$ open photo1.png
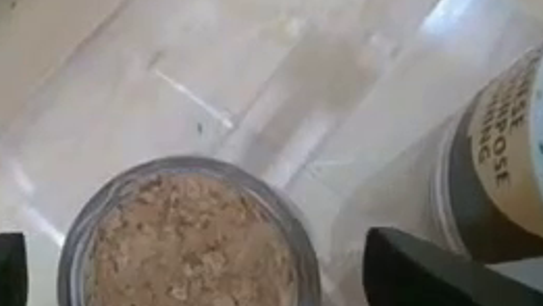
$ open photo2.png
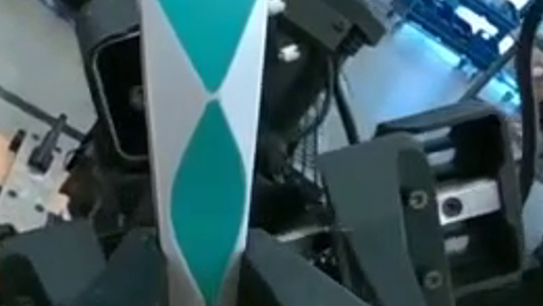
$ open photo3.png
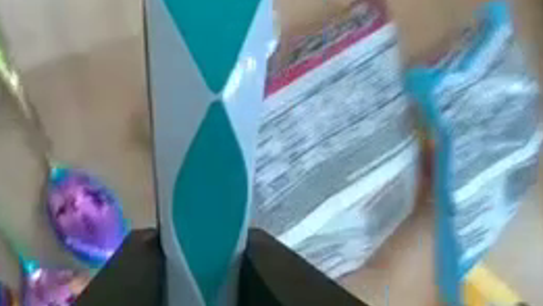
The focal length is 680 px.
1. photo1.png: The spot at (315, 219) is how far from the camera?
The spot at (315, 219) sits about 154 millimetres away.
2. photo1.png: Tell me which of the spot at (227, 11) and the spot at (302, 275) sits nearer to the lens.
The spot at (302, 275) is closer.
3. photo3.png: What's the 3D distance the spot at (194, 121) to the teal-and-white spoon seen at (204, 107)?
It comes to 2 millimetres.
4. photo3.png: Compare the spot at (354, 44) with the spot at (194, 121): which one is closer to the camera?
The spot at (194, 121), I think.
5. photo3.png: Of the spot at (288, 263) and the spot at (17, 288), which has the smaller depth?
The spot at (288, 263) is nearer.
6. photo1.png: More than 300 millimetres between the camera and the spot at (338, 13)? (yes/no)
no
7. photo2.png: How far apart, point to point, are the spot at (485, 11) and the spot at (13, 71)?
Approximately 3736 millimetres.
